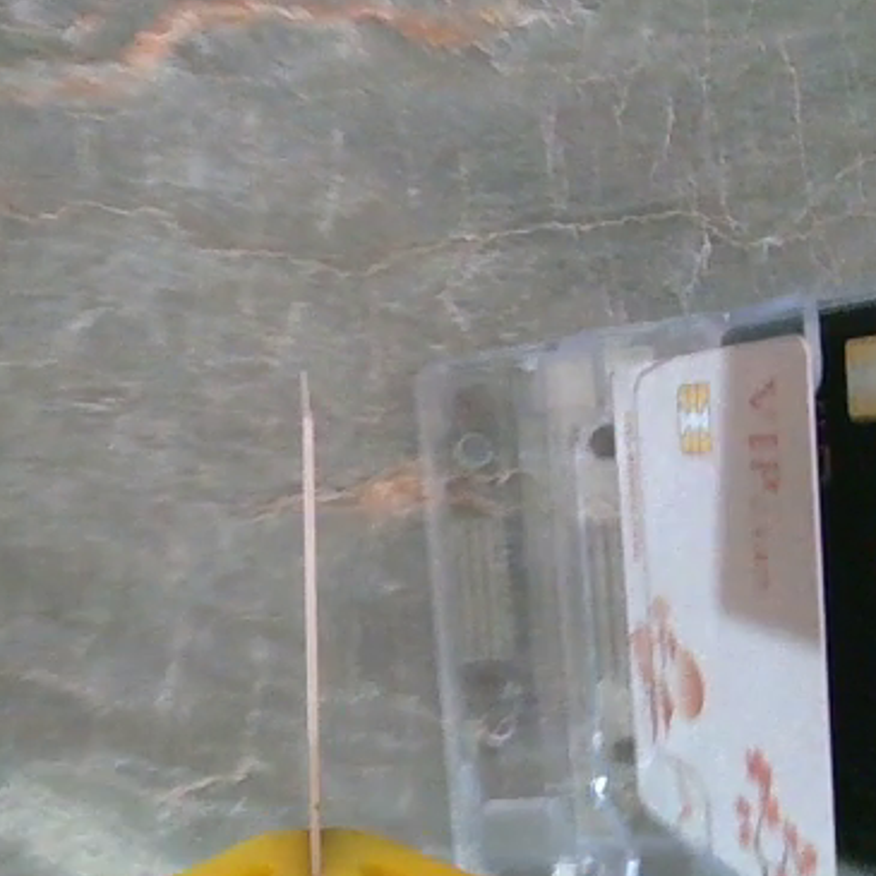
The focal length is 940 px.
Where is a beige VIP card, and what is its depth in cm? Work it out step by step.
Location: (716, 426)
Endpoints: (711, 350), (737, 871)
Span in pixels = √((737 − 711)² + (871 − 350)²) = 522 px
Physical span ≈ 8.4 cm
Distance = focal length × physical span ÷ span in pixels = 940 × 8.4 ÷ 522 = 15.1 cm
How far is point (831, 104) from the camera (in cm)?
18.9
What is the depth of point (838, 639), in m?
0.139
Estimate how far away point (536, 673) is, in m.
0.209
